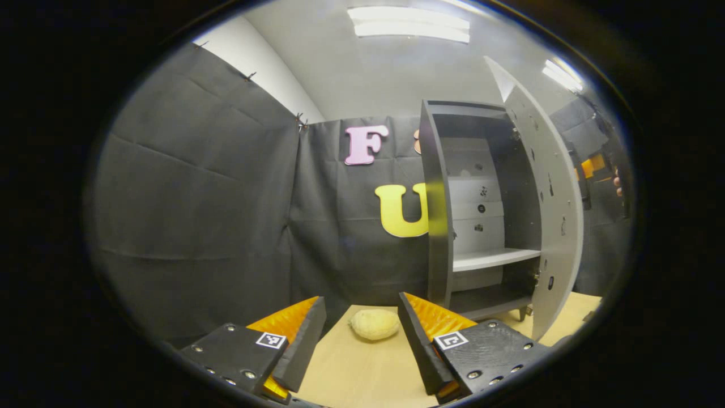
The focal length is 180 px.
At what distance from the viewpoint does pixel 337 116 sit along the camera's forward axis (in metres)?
2.847

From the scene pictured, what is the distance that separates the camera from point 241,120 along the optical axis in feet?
2.312

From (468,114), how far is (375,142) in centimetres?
66.9

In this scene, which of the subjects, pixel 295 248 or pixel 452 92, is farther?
pixel 452 92

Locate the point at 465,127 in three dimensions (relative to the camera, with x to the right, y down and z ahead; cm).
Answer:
(47.8, -40.5, 66.0)

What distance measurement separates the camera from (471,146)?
2.620 ft

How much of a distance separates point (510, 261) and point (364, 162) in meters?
0.970

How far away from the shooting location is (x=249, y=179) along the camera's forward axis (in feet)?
2.535

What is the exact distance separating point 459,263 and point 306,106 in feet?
8.755

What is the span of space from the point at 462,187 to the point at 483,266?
18.26 inches

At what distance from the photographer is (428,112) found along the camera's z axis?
1.840 feet

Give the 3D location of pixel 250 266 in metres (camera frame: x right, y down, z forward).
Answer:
(-0.517, 0.321, 0.694)

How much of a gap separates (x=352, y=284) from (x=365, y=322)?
39.5cm

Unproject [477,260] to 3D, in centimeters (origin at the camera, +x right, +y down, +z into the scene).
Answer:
(39.7, 21.4, 50.2)

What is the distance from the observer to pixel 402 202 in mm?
982

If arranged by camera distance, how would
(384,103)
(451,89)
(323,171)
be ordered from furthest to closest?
1. (384,103)
2. (451,89)
3. (323,171)

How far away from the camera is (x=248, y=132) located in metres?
0.763

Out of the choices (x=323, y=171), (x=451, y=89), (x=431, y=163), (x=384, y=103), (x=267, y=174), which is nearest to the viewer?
(x=431, y=163)

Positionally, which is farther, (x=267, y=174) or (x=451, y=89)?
(x=451, y=89)

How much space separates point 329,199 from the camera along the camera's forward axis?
1.049 meters

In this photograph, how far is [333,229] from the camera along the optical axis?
100.7 centimetres

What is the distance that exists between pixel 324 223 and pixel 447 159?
30.31 inches

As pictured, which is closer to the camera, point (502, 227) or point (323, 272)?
point (502, 227)
